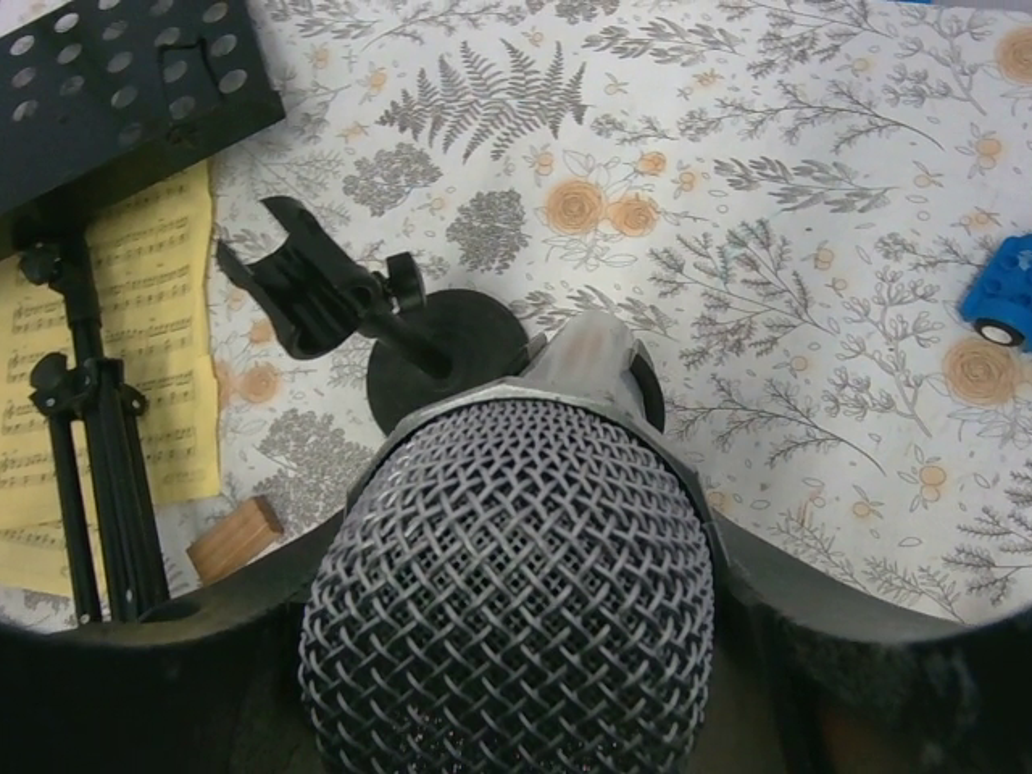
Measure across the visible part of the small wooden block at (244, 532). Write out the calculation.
Physical span ≈ 6.3 cm
Opposite edges: (197, 570), (271, 511)
Span in the image = √((271 - 197)² + (570 - 511)²) = 95 px
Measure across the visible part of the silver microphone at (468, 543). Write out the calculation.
Physical span ≈ 5.1 cm
Opposite edges: (334, 543), (718, 543)
Span in the image = 718 - 334 = 384 px
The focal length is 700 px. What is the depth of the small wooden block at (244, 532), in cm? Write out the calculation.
Depth = focal length × physical span / span in the image = 700 × 6.3 / 95 = 46.4 cm
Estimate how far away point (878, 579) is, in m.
0.377
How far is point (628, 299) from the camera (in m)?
0.444
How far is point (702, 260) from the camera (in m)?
0.438
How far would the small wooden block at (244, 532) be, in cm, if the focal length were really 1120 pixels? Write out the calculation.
Depth = focal length × physical span / span in the image = 1120 × 6.3 / 95 = 74.3 cm
